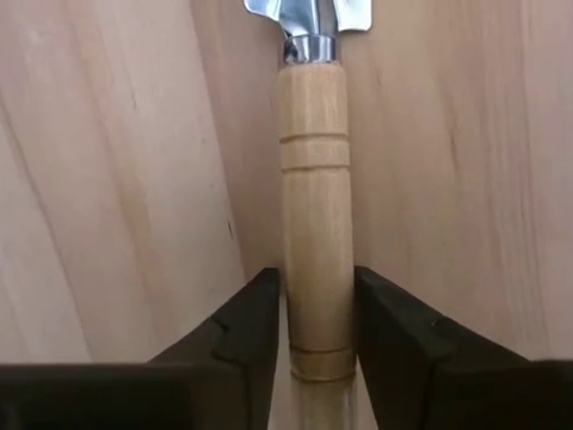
Going straight from the turned pale-wood trowel handle seen at (318, 227) to the surface at (473, 200) covers 0.047 meters.
Comparing the surface at (262, 372) and the surface at (180, 99), the smaller distance from the camera belongs to the surface at (262, 372).
The turned pale-wood trowel handle seen at (318, 227) lies at roughly 0.091 meters from the camera.
The distance from the camera to the surface at (473, 200) is 0.106 meters.
The surface at (412, 290) appears at a camera distance of 0.110 meters.
The direct distance between the surface at (2, 320) and the surface at (180, 99) works out to 0.083 meters.
Looking through the camera, the surface at (321, 351) is about 0.091 meters away.
The estimated depth of the surface at (125, 358) from the camera is 0.113 meters.
